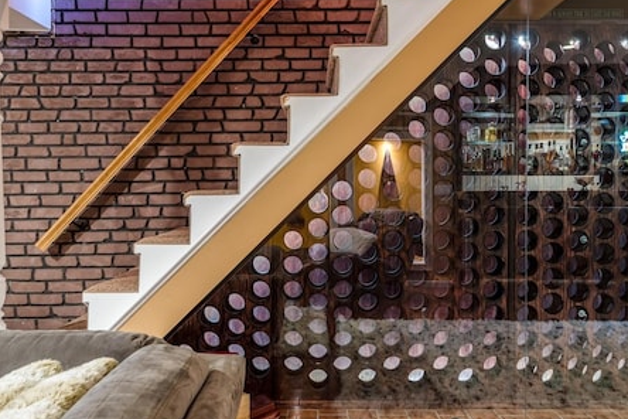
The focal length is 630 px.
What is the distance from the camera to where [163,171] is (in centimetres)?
397

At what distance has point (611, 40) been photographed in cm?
318

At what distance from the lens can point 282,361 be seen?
131 inches

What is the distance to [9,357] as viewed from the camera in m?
1.87

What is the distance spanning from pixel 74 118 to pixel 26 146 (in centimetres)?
35

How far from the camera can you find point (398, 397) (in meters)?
3.33

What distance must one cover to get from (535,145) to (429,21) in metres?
0.82

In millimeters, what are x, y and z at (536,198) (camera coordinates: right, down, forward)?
(1123, -54, 3197)

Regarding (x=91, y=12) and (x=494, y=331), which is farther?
(x=91, y=12)

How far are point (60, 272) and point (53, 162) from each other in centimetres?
69

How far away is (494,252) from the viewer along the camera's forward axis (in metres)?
3.23

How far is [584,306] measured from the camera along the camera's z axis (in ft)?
10.8

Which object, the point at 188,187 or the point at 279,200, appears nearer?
the point at 279,200

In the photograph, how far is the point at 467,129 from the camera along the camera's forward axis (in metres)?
3.18

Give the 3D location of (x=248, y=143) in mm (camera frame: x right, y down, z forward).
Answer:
(-319, -320, 3073)

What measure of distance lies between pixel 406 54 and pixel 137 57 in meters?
1.79

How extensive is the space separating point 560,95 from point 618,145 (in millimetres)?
385

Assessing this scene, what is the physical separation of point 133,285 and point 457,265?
5.38 feet

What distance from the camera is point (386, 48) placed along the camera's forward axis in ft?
9.99

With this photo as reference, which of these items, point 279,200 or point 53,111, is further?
point 53,111

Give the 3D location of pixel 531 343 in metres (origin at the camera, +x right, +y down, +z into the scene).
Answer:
(1.12, 0.69, 3.27)
